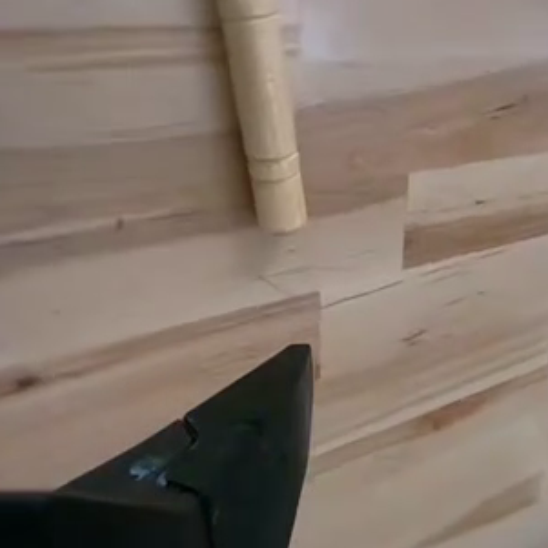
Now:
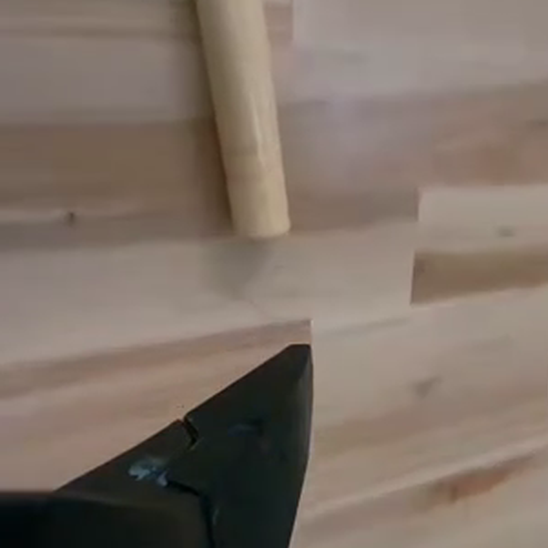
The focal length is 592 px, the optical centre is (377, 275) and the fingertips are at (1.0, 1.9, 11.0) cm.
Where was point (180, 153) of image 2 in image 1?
[210, 161]
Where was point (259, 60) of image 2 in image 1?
[280, 82]
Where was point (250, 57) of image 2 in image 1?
[272, 80]
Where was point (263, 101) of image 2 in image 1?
[284, 116]
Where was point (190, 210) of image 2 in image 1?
[220, 208]
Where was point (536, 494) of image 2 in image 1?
[504, 417]
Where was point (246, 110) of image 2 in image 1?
[270, 125]
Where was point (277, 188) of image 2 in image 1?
[297, 189]
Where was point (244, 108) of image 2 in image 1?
[269, 123]
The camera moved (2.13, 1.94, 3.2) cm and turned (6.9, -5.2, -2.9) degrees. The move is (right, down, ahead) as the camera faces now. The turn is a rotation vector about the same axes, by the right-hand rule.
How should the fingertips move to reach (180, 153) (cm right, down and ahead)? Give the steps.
Match in image 1: (210, 161)
Lens distortion: small
Corrected for the turn = (210, 161) rotated by (-6.9, 5.2, 2.9) degrees = (273, 229)
Parallax in x = 273 - 180 = 93 px
Pixels from centre = 273 - 377 = -104 px
Depth = (focal length * move right - pixels from centre * move ahead) / parallax = (592 * 2.13 - (-104) * 3.2) / 93 = (1260.96 - (-332.8)) / 93 = 1593.76 / 93 = 17.1 cm
Right of the camera = (x - centre x) * depth / focal length = (180 - 377) * 17.1 / 592 = -5.7 cm
Down from the camera = (y - centre y) * depth / focal length = (153 - 275) * 17.1 / 592 = -3.5 cm
From the fingertips = (right, down, depth) - fingertips = (-5.7, -3.5, 17.1) - (1.0, 1.9, 11.0) = (-6.7, -5.4, 6.1) cm
Is that point where the fingertips would close? no
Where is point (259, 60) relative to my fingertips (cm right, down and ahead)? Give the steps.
Match in image 1: (280, 82)
Lens distortion: small
Corrected for the turn = (280, 82) rotated by (-6.9, 5.2, 2.9) degrees = (344, 157)
Parallax in y = 157 - 60 = 97 px
Pixels from centre = 157 - 275 = -118 px
Depth = (focal length * move down - pixels from centre * move ahead) / parallax = (592 * 1.94 - (-118) * 3.2) / 97 = (1148.48 - (-377.6)) / 97 = 1526.08 / 97 = 15.7 cm
Right of the camera = (x - centre x) * depth / focal length = (259 - 377) * 15.7 / 592 = -3.1 cm
Down from the camera = (y - centre y) * depth / focal length = (60 - 275) * 15.7 / 592 = -5.7 cm
From the fingertips = (right, down, depth) - fingertips = (-3.1, -5.7, 15.7) - (1.0, 1.9, 11.0) = (-4.1, -7.6, 4.7) cm
Is that point where the fingertips would close? no
